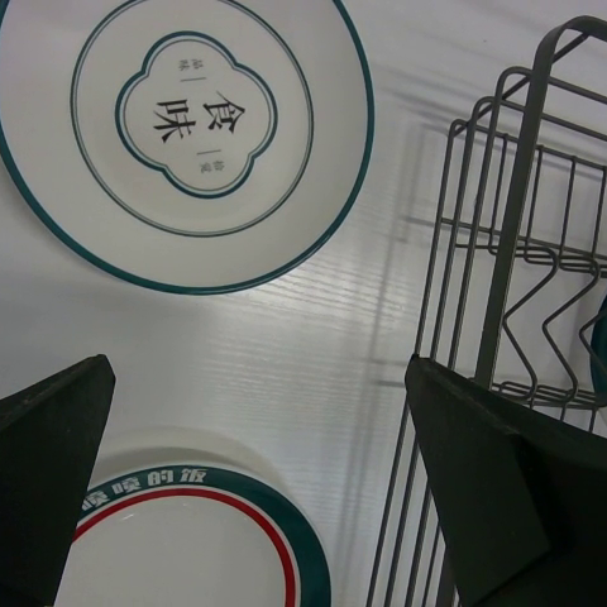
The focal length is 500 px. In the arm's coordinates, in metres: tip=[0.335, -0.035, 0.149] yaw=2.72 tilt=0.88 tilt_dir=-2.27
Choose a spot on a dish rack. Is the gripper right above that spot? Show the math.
Dish rack: pixel (511, 228)
Spot straight below the gripper: (187, 329)
Offset right in the picture ≈ 0.127 m
Offset up in the picture ≈ 0.049 m
Picture right, in the arm's axes = (cos(yaw), sin(yaw)) = (cos(2.72), sin(2.72)) = (-0.912, 0.409)
Picture up, in the arm's axes = (-sin(yaw), cos(yaw)) = (-0.409, -0.912)
Move = offset right × picture right + offset up × picture up = 0.127 × (-0.912, 0.409) + 0.049 × (-0.409, -0.912) = (-0.136, 0.007) m
New position = tip + move = (0.335, -0.035) + (-0.136, 0.007) = (0.199, -0.028) m
Length of the move = √((-0.136)² + 0.007²) = 0.136 m
Lined up (within 0.02 m)? 0.136 ≥ 0.02, so no
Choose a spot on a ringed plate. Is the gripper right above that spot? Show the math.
Ringed plate: pixel (180, 127)
Spot straight below the gripper: (187, 329)
Offset right in the picture ≈ -0.004 m
Offset up in the picture ≈ 0.112 m
Picture right, in the arm's axes = (cos(yaw), sin(yaw)) = (cos(2.72), sin(2.72)) = (-0.912, 0.409)
Picture up, in the arm's axes = (-sin(yaw), cos(yaw)) = (-0.409, -0.912)
Move = offset right × picture right + offset up × picture up = -0.004 × (-0.912, 0.409) + 0.112 × (-0.409, -0.912) = (-0.042, -0.104) m
New position = tip + move = (0.335, -0.035) + (-0.042, -0.104) = (0.293, -0.139) m
Length of the move = √((-0.042)² + (-0.104)²) = 0.112 m
Lined up (within 0.02 m)? 0.112 ≥ 0.02, so no
